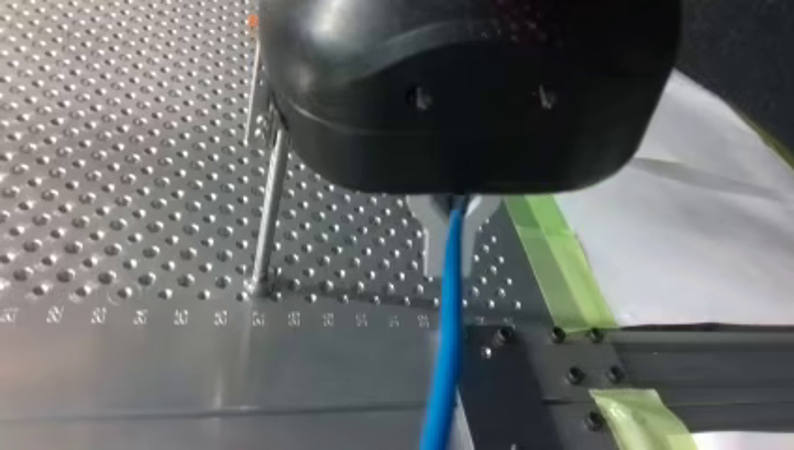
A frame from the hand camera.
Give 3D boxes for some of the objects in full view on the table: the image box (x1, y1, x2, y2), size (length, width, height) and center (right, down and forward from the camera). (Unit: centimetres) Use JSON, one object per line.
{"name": "metal rod", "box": [247, 129, 288, 292], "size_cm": [0.9, 0.8, 10.9], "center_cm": [-6.7, 0.0, 29.8]}

